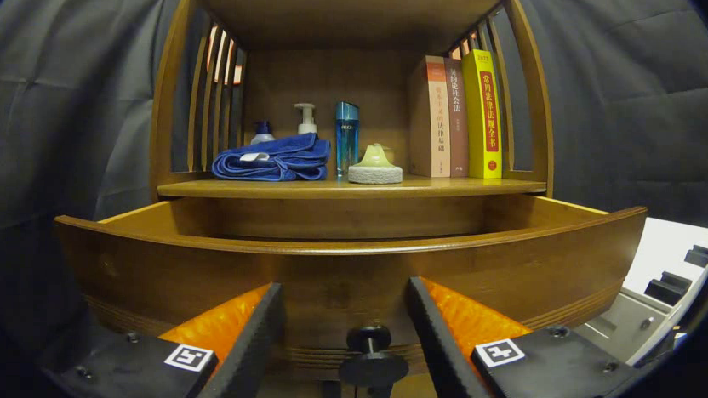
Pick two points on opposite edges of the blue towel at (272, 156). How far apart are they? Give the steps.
Actual size ≈ 20.3 cm
Opposite edges: (215, 158), (328, 156)
Size in the image = sqrt((328 - 215)^2 + (158 - 156)^2) = 113 px
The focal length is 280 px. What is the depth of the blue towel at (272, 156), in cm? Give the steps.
Distance from the camera = focal length * actual size / size in the image = 280 * 20.3 / 113 = 50.3 cm
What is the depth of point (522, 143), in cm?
105.2
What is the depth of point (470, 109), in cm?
51.5
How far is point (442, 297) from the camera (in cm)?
12.6
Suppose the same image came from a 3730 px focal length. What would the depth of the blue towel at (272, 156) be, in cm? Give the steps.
Distance from the camera = focal length * actual size / size in the image = 3730 * 20.3 / 113 = 670.1 cm
